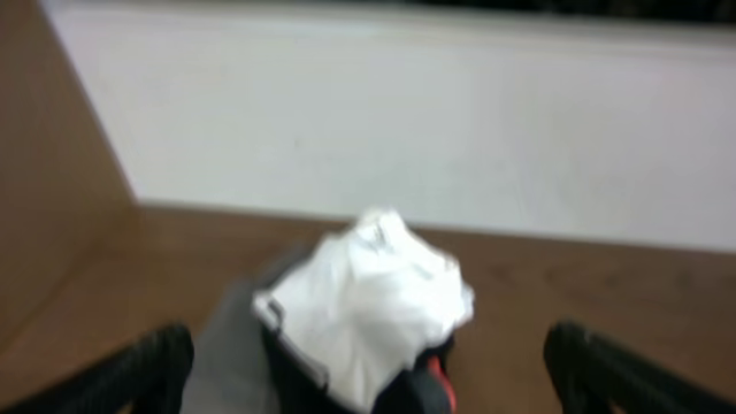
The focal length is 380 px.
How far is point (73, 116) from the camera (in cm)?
58.7
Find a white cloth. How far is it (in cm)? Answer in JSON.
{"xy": [374, 303], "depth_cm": 38.9}
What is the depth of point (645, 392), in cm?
6.2
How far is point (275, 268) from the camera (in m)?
0.527
